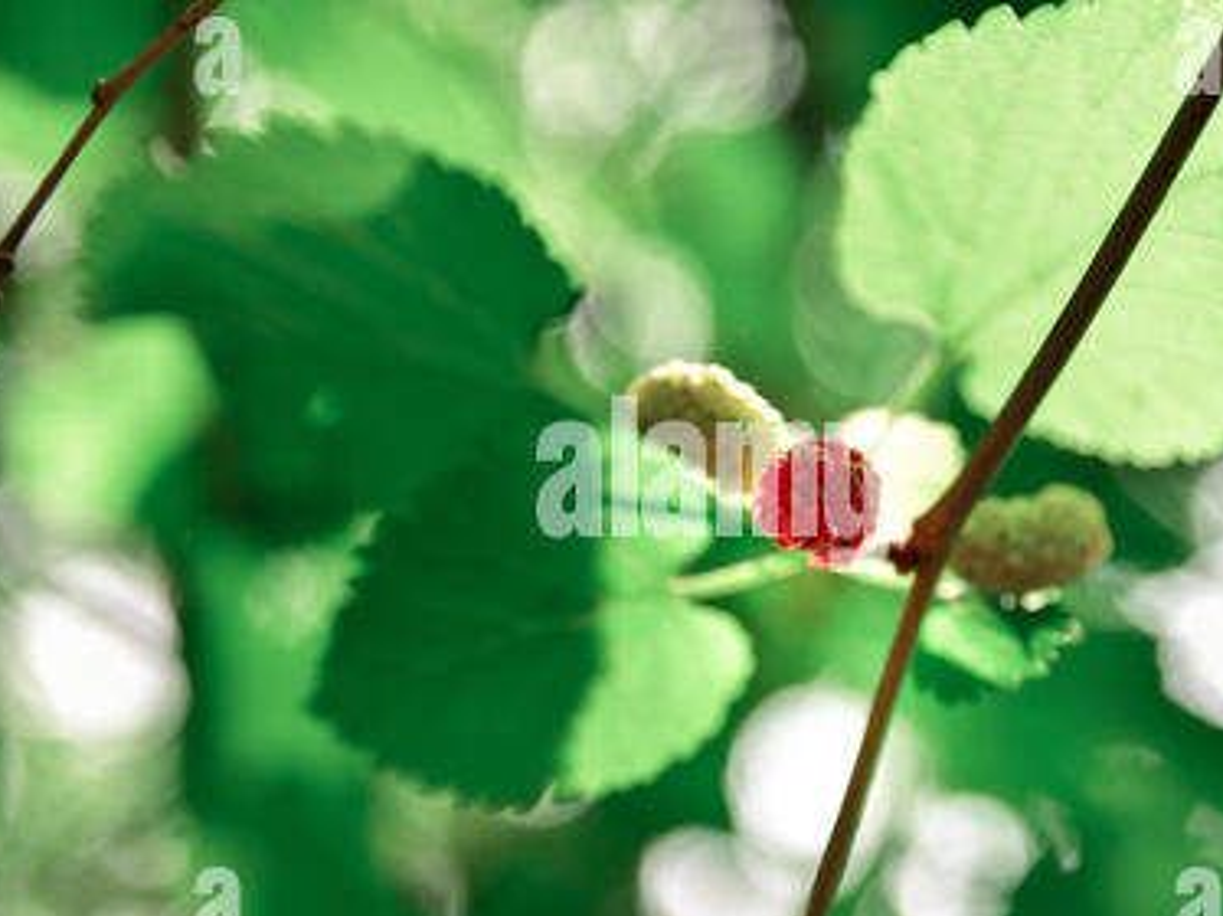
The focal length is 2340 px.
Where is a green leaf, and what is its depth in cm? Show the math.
Pixel: (338, 305)
Edges: (106, 207), (531, 390)
Size in the image = sqrt((531 - 106)^2 + (390 - 207)^2) = 463 px
Physical size: about 6.0 cm
Distance = focal length * physical size / size in the image = 2340 * 6.0 / 463 = 30.3 cm
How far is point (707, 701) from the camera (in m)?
0.308
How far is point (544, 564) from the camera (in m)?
0.302
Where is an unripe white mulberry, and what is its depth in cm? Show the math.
Pixel: (714, 417)
Edges: (645, 374), (773, 459)
Size in the image = sqrt((773 - 645)^2 + (459 - 374)^2) = 154 px
Physical size: about 1.7 cm
Distance = focal length * physical size / size in the image = 2340 * 1.7 / 154 = 25.8 cm
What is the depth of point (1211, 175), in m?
0.265
